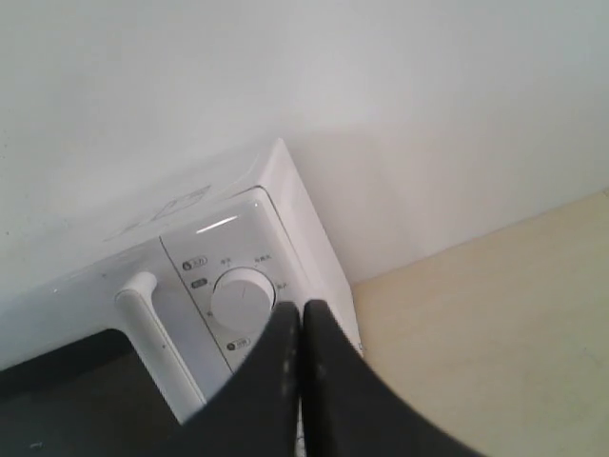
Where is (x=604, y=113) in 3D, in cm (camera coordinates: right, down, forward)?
(40.5, -12.8, 63.4)

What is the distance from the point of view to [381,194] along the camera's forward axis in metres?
0.670

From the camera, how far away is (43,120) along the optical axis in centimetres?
65.2

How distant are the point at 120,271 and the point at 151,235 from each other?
34 millimetres

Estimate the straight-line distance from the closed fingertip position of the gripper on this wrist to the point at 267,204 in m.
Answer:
0.231

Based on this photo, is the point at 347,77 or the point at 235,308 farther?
the point at 347,77

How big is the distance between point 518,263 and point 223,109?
43.2 cm

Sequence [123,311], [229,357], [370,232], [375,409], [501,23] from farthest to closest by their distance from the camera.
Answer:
[370,232], [501,23], [229,357], [123,311], [375,409]

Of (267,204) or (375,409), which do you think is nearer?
(375,409)

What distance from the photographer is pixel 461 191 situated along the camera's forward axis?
0.669 m

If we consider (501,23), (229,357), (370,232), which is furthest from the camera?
(370,232)

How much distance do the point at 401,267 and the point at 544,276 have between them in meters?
0.209

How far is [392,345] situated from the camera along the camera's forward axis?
541 mm

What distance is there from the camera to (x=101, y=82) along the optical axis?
2.079 ft

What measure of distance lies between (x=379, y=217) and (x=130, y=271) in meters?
0.410

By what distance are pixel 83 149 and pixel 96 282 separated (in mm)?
375

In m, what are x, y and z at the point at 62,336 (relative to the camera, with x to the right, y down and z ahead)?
(-0.184, 0.098, 0.363)

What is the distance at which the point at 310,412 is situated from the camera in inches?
3.48

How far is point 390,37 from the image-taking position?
603mm

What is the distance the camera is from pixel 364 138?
2.114ft

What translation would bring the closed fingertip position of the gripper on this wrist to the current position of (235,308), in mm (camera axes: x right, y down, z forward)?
(-48, 40, 219)

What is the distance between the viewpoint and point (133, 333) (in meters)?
0.322

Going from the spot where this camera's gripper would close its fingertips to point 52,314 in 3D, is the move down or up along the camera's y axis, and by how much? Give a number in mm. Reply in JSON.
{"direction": "down", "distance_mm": 48}

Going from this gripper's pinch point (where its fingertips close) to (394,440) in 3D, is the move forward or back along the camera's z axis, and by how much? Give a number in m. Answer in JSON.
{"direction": "back", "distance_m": 0.058}

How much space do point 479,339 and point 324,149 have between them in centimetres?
31.1

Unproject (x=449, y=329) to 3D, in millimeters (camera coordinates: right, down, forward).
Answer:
(163, 134, 523)

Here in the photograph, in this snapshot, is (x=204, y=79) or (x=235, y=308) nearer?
(x=235, y=308)
